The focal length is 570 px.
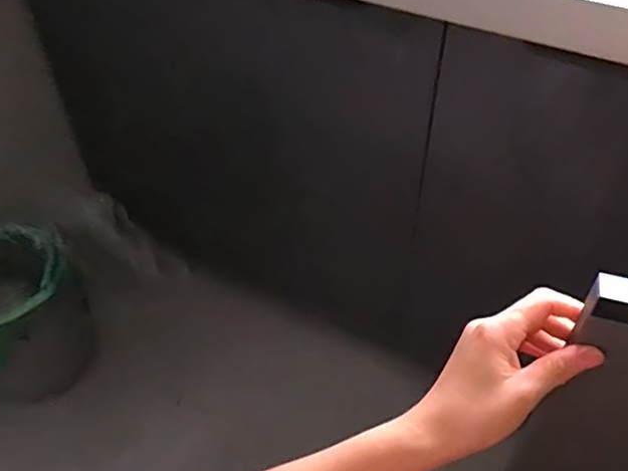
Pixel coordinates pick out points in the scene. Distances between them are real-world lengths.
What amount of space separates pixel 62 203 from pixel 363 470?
1049 millimetres

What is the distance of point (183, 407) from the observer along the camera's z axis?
1303 millimetres

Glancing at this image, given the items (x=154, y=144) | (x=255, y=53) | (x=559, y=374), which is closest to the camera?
(x=559, y=374)

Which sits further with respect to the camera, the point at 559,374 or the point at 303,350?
the point at 303,350

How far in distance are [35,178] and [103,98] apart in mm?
227

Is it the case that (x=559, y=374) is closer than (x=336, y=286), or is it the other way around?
(x=559, y=374)

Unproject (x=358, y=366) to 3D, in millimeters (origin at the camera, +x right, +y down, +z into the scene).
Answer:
(121, 354, 1516)

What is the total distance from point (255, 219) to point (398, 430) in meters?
1.091

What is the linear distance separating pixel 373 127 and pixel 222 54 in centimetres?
39.4

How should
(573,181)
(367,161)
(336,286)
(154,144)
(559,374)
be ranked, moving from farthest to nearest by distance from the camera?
(336,286)
(367,161)
(154,144)
(573,181)
(559,374)

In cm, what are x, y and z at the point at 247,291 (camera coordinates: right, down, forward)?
(-16.1, 13.9, 140.7)

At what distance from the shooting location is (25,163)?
1.136m

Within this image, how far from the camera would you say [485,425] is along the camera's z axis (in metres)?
0.343

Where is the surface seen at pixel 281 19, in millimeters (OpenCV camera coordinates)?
(-60, -416, 1113)

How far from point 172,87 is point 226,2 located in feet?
0.620

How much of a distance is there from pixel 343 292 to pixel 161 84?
712 mm

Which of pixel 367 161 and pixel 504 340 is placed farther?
pixel 367 161

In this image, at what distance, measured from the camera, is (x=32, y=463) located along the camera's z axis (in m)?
1.224

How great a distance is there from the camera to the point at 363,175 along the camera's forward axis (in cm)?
139.5

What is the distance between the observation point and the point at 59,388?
3.684ft

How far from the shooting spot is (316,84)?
121.2 centimetres

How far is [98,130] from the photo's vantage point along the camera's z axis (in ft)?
3.819

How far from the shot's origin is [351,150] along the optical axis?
134.5 cm
